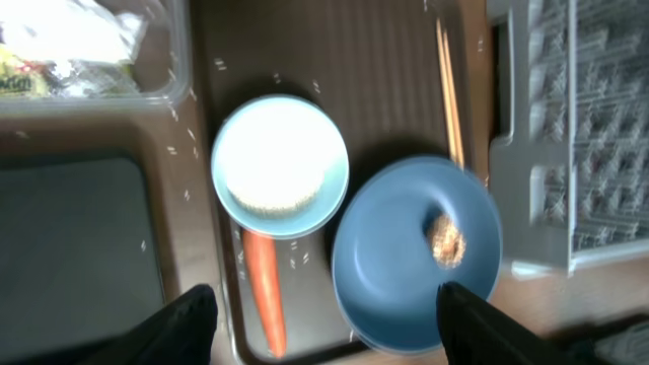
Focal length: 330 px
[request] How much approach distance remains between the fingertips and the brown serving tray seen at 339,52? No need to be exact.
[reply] 0.30 metres
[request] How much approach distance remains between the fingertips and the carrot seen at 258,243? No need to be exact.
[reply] 0.18 metres
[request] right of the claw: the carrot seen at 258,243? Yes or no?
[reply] no
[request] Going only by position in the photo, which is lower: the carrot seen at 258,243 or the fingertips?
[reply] the fingertips
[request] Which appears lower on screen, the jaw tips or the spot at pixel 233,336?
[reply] the spot at pixel 233,336
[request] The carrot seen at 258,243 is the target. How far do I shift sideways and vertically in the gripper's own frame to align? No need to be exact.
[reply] 0.06 metres to the left and 0.11 metres down
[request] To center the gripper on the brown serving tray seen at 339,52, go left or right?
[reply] right
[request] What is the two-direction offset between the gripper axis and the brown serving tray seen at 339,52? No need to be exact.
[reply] 0.01 metres to the right and 0.04 metres up
